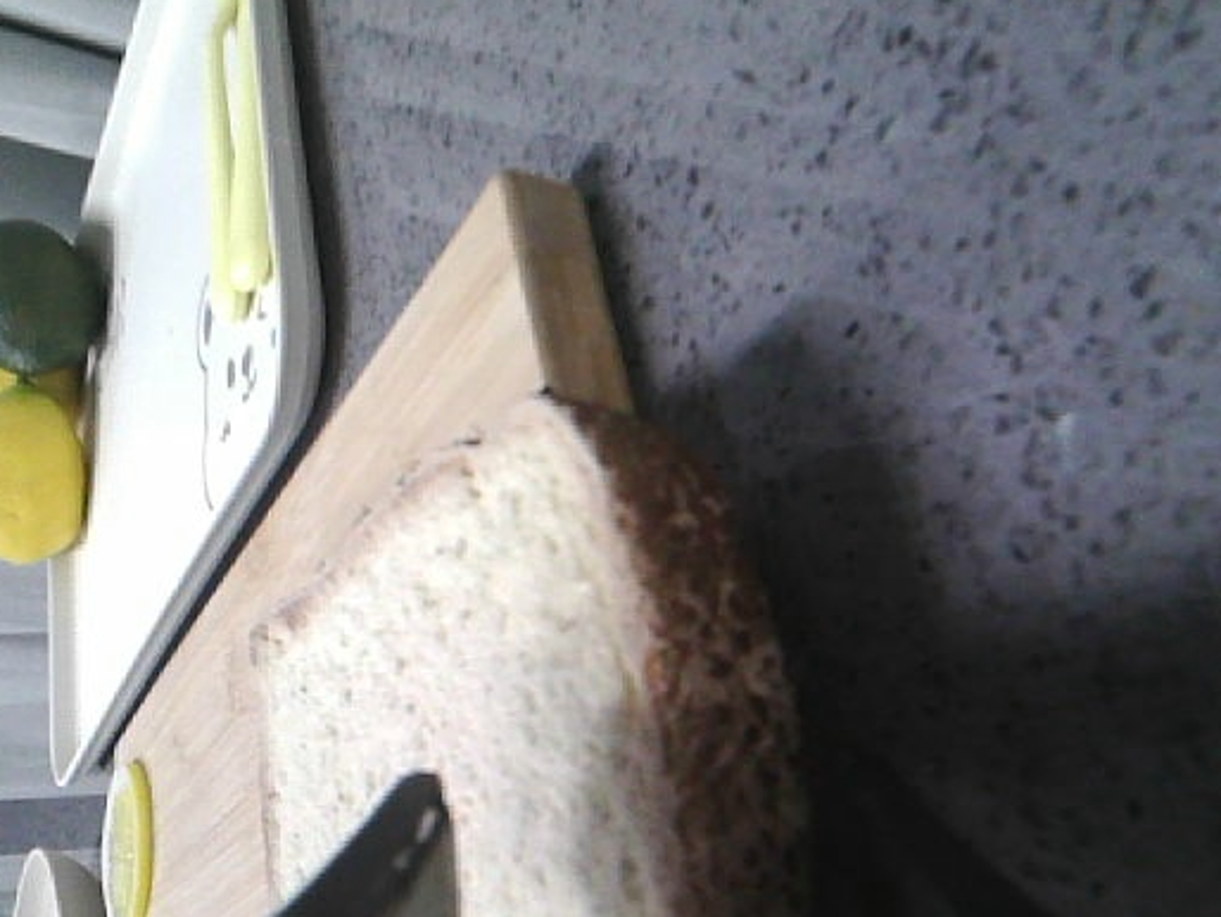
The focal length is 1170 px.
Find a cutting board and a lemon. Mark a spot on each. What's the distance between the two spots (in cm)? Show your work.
Cutting board: pixel (504, 321), depth ≈ 19.2 cm
Lemon: pixel (20, 464), depth ≈ 56.2 cm
Offset in the image plane ≈ 26.8 cm
Depth offset = 56.2 − 19.2 = 37.0 cm
Straight-line distance = √(offset in the image plane² + depth offset²) = √(26.8² + 37.0²) = 45.7 cm
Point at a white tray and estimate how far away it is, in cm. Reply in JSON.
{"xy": [188, 445], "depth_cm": 42.2}
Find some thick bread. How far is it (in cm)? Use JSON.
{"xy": [542, 630], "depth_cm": 13.5}
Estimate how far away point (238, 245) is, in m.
0.354
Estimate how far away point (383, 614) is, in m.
0.175
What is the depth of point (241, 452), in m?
0.367
